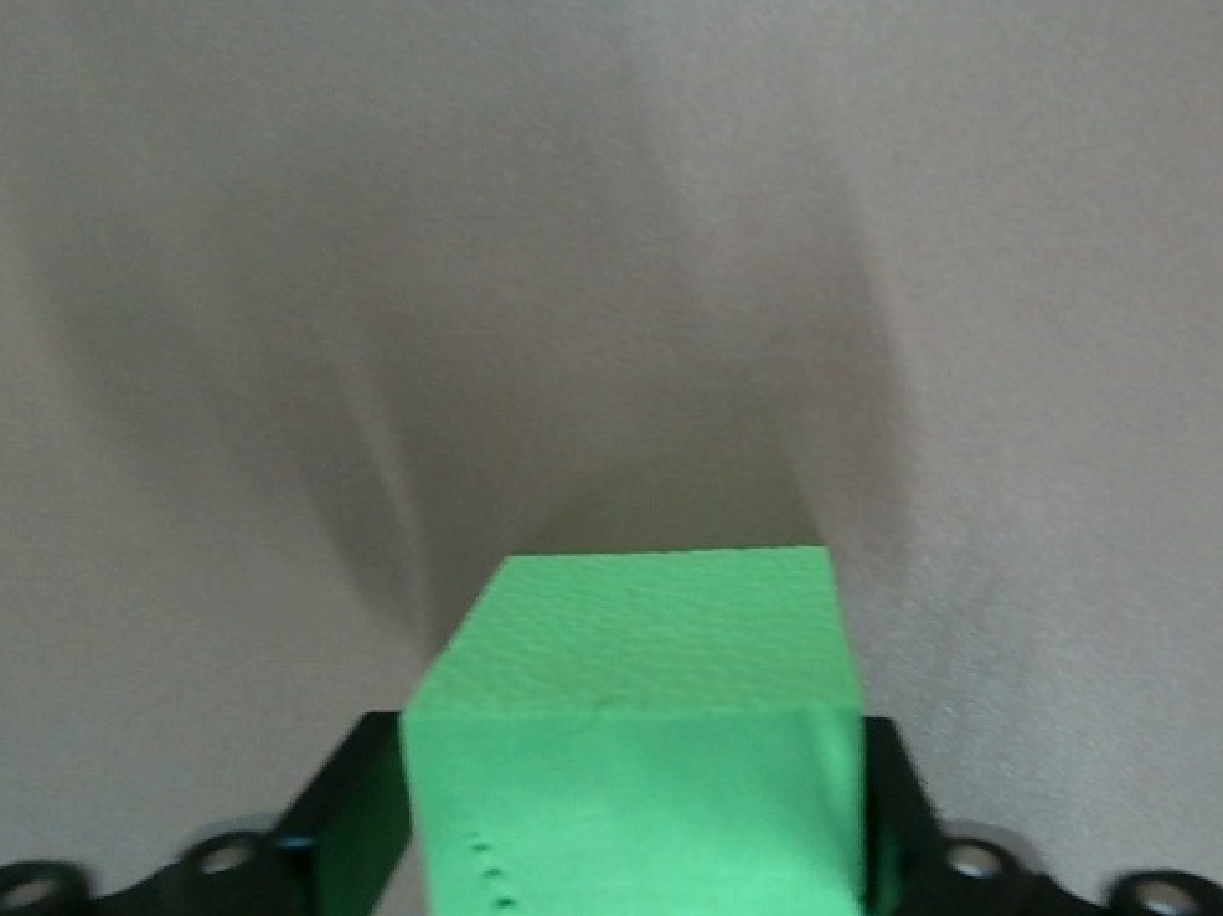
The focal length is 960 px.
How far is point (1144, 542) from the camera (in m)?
0.174
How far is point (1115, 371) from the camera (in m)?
0.169
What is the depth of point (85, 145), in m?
0.172
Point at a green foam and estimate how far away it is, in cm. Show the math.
Position in the image: (633, 736)
Opposite edges: (412, 790), (861, 776)
Apparent size = √((861 - 412)² + (790 - 776)²) = 449 px
Real size ≈ 5.8 cm
Distance = focal length × real size / apparent size = 960 × 5.8 / 449 = 12.4 cm
